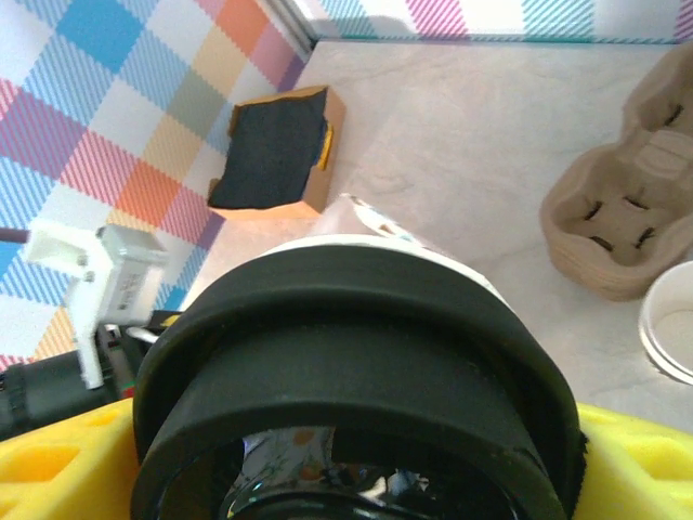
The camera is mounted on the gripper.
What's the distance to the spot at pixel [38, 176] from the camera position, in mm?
~576 mm
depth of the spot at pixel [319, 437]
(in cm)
~6.3 cm
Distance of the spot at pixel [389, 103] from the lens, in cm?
~67.9 cm
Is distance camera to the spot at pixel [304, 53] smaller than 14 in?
Nope
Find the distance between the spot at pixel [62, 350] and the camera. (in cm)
~67.4 cm
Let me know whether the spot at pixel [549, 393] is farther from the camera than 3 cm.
Yep
